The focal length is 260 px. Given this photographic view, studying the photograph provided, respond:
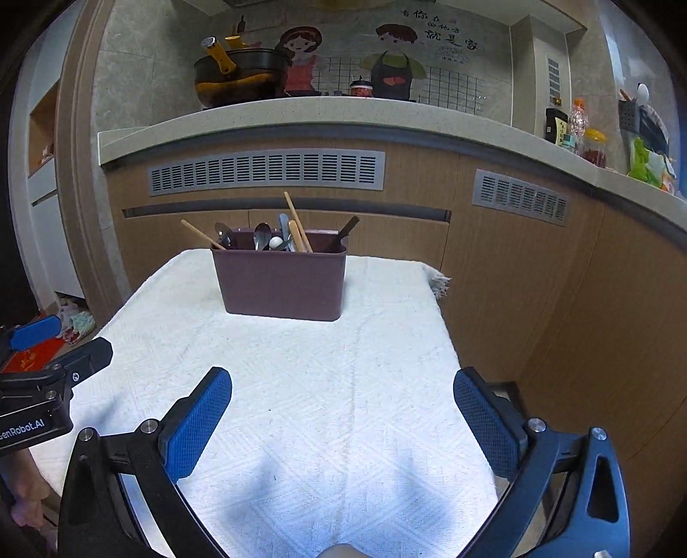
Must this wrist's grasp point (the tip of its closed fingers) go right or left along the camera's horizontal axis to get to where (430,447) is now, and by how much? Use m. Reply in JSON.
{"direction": "right", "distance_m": 0.083}

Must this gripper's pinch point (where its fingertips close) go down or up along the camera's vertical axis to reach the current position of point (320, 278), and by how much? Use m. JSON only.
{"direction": "up", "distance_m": 0.053}

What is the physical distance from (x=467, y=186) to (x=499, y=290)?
28.0 centimetres

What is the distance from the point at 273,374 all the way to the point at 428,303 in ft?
0.884

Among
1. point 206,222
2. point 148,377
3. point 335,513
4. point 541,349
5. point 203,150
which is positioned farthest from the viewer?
point 541,349

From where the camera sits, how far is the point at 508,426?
0.208 ft

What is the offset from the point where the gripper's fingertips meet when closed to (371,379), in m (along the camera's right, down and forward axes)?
(0.032, 0.063, 0.157)

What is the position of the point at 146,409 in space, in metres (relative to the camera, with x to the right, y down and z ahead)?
(-0.218, 0.132, 0.213)

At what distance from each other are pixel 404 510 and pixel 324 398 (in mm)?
143

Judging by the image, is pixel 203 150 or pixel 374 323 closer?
pixel 374 323

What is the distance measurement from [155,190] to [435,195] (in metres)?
0.679

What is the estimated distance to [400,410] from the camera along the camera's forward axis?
25.0 cm

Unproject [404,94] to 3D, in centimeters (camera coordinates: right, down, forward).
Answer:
(24.8, -77.6, 81.0)

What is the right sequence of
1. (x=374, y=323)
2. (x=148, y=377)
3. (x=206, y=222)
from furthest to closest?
(x=206, y=222)
(x=374, y=323)
(x=148, y=377)

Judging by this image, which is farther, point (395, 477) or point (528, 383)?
point (528, 383)

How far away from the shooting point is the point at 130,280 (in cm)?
67.8

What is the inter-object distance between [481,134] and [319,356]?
0.494m

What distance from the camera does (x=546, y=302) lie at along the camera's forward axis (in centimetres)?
59.0

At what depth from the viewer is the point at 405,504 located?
161mm

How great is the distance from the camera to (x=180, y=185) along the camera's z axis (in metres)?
0.518

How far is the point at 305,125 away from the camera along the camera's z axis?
44.2 centimetres

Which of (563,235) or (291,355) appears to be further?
(563,235)

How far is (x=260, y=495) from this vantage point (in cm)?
16.3

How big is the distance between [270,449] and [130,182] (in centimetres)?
75.3

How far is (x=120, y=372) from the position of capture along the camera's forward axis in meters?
0.246

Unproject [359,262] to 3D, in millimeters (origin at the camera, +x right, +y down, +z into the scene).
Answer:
(37, -59, 545)

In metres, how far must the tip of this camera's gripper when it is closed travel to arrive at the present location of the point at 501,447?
0.084
